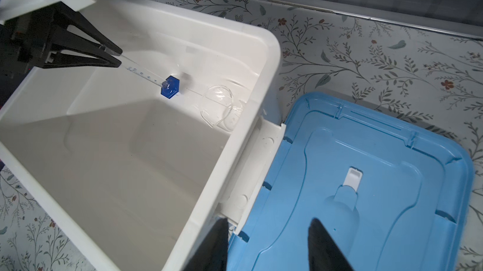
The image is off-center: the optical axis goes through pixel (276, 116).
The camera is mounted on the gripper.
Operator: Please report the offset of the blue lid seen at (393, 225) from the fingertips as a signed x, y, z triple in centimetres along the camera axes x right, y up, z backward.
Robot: (16.2, -8.2, -16.1)
